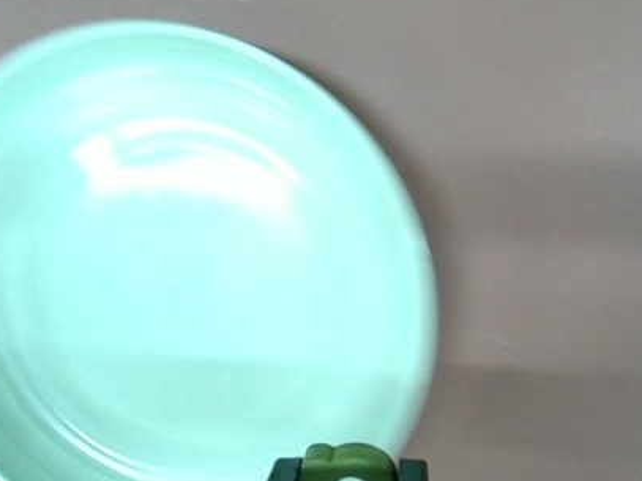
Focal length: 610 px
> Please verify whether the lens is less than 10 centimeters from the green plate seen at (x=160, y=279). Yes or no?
No.
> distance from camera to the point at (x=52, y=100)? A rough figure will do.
Around 24 centimeters.
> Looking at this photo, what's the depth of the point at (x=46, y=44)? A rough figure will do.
Around 22 centimeters.
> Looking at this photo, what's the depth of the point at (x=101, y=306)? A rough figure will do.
Around 26 centimeters.
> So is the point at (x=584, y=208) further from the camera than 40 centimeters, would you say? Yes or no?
No.
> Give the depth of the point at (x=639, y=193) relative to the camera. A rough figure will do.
Around 21 centimeters.
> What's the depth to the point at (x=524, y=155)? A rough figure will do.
Around 22 centimeters.
